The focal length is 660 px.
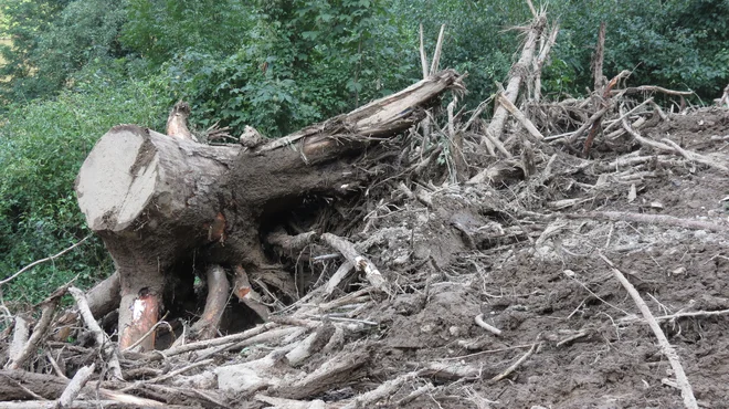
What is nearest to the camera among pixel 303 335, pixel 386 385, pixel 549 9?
pixel 386 385

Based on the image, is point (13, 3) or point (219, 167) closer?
point (219, 167)

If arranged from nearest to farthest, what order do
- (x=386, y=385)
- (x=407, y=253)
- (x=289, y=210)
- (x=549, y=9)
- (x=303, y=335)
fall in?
1. (x=386, y=385)
2. (x=303, y=335)
3. (x=407, y=253)
4. (x=289, y=210)
5. (x=549, y=9)

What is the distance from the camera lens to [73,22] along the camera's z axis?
15281 mm

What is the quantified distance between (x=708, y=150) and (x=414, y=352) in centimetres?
364

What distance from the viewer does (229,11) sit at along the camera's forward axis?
10.1 meters

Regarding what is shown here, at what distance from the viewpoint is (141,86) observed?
908 centimetres

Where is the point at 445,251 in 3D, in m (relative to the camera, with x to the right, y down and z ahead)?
(0.49, 0.28, 3.95)

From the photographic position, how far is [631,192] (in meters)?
4.48

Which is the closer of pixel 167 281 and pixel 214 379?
pixel 214 379

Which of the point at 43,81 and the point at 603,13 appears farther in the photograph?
the point at 43,81

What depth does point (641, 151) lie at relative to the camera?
5.27 m

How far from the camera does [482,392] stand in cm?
244

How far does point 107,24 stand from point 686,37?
39.1 ft

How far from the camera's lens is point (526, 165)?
515 centimetres

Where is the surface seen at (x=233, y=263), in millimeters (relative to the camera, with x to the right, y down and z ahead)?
(-929, 419, 4656)

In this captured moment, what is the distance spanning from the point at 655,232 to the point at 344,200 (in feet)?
7.20

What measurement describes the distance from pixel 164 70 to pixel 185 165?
219 inches

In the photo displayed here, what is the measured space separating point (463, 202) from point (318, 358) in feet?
6.41

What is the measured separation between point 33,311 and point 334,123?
2.25m

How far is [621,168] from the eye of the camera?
5117 millimetres

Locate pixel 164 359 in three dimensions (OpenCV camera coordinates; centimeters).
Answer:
(-99, 76, 323)

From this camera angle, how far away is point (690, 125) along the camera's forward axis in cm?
582
